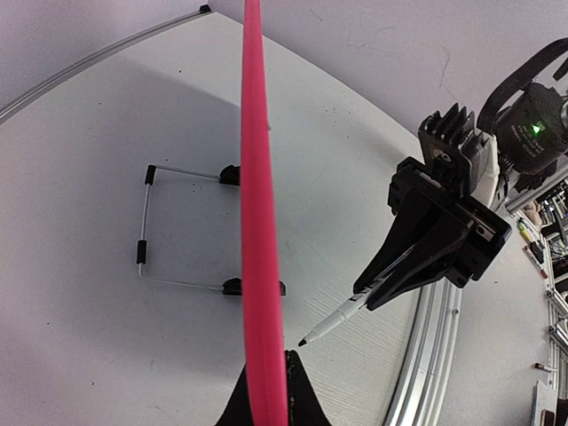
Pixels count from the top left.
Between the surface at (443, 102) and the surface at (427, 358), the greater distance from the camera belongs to the surface at (443, 102).
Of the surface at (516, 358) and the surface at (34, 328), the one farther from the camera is the surface at (516, 358).
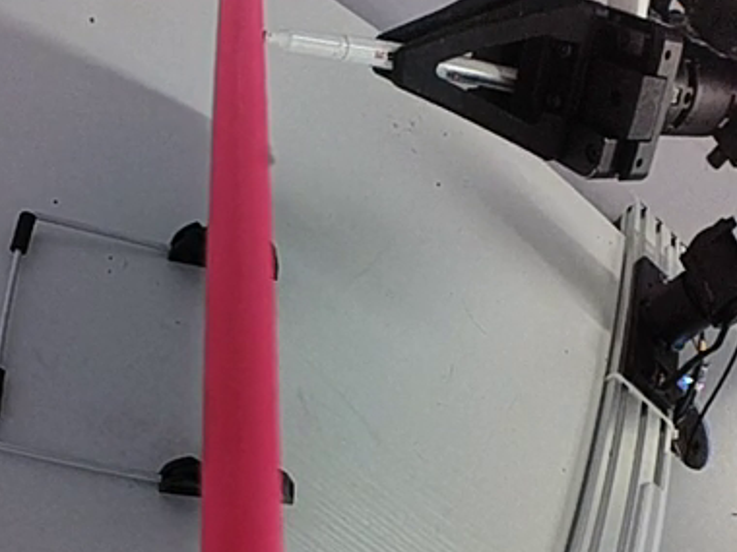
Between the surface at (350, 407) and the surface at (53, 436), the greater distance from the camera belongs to the surface at (350, 407).
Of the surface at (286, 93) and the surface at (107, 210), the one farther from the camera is the surface at (286, 93).
